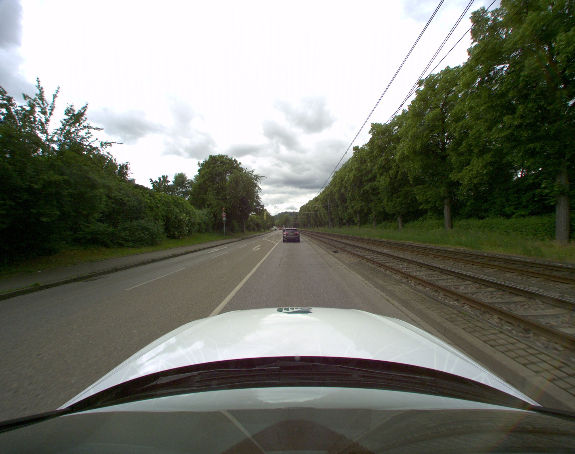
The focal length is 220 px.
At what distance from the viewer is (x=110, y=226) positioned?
1414 cm

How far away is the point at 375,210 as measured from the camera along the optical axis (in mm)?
33786

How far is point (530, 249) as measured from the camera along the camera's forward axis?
8768mm

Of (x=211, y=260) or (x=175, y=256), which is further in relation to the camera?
(x=175, y=256)

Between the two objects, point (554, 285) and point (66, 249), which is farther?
point (66, 249)

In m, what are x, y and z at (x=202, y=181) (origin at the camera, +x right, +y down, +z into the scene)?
(-14.56, -7.12, 35.33)

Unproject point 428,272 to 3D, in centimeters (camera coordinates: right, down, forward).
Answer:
(458, 156, 722)

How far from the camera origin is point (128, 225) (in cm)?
1483

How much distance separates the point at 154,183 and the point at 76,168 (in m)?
41.6

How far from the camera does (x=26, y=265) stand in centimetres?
886

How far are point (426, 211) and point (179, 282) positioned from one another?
93.8 ft

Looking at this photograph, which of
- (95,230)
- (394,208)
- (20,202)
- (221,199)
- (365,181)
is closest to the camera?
(20,202)

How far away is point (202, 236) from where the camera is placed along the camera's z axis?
28081mm

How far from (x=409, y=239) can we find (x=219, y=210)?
2746 cm

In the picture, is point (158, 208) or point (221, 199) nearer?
point (158, 208)

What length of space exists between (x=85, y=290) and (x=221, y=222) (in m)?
34.3

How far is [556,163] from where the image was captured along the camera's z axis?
1045 cm

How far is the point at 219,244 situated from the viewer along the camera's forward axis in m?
22.5

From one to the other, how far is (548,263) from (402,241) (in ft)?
36.3

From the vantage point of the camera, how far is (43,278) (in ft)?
23.9

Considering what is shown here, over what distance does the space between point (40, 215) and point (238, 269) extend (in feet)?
25.3

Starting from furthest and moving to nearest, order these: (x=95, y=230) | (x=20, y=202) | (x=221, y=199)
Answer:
(x=221, y=199)
(x=95, y=230)
(x=20, y=202)

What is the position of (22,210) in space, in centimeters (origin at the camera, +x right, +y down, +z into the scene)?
(-950, -54, 758)
